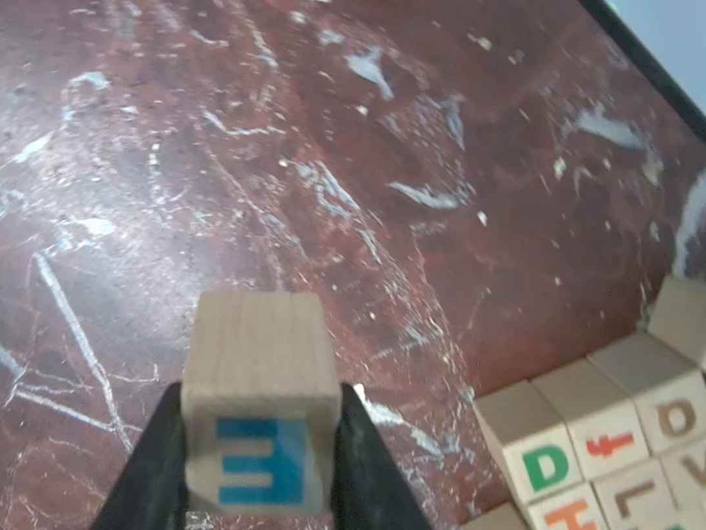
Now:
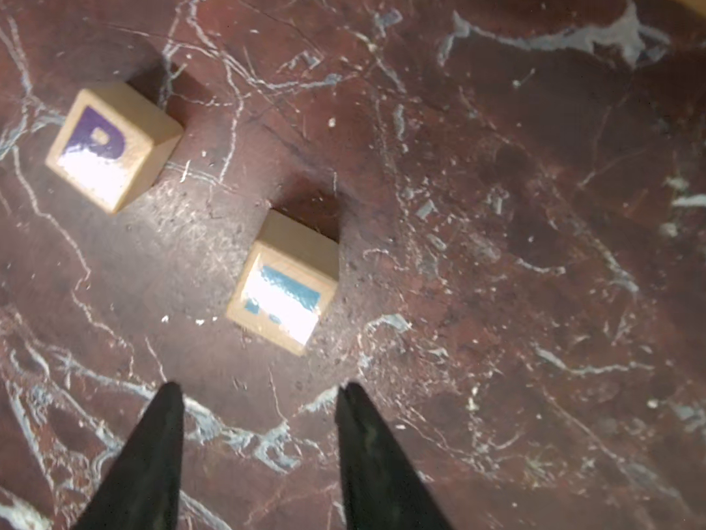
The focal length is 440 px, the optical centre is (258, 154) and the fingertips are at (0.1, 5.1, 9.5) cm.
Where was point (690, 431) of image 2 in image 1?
[307, 187]
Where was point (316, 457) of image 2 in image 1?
[20, 208]
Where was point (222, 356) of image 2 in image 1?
out of view
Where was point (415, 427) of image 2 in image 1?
[107, 179]
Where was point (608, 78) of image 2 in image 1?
out of view
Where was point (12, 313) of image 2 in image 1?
out of view
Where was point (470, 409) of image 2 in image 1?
[151, 163]
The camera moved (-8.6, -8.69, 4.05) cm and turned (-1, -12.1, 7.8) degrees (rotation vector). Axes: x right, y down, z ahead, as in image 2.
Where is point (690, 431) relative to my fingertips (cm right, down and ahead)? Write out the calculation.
In image 1: (307, 187)
Lens distortion: small
With the camera's turn undone = (307, 187) rotated by (1, 12.1, -7.8) degrees = (408, 167)
Parallax in x = 408 − 690 = -282 px
Pixels from centre = 408 − 258 = 150 px
Depth = (focal length × move right − pixels from centre × move ahead) / parallax = (440 × (-8.6) − 150 × 4.05) / (-282) = (-3784 − 607.5) / (-282) = -4391.5 / (-282) = 15.6 cm
Right of the camera ≈ 15.4 cm
Down from the camera ≈ 9.2 cm
Offset = (right, down, depth) − fingertips = (15.4, 9.2, 15.6) − (0.1, 5.1, 9.5) = (15.3, 4.1, 6.1) cm
Is that point where the fingertips would close? no
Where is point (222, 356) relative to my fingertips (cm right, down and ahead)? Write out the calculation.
In image 1: out of view, so can't triangulate
Depth by eye ≈ 18.3 cm
Right of the camera ≈ -1.5 cm
Down from the camera ≈ 7.8 cm
Offset = (right, down, depth) − fingertips = (-1.5, 7.8, 18.3) − (0.1, 5.1, 9.5) = (-1.6, 2.7, 8.8) cm
Is that point where the fingertips would close? no
